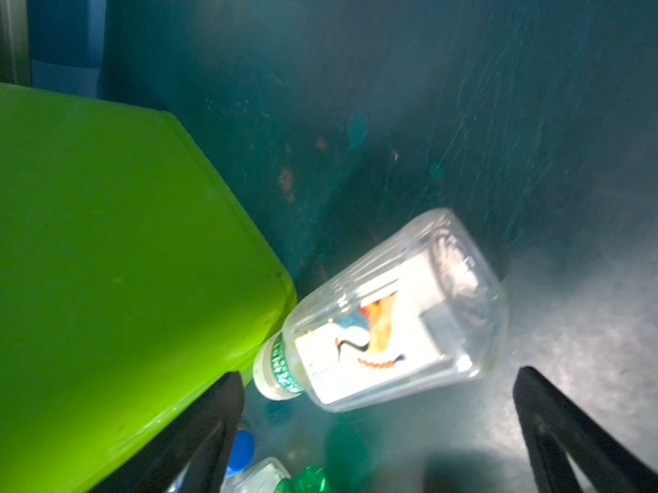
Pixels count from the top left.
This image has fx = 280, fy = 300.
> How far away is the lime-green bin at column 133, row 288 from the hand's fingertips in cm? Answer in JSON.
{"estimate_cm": 13.1}
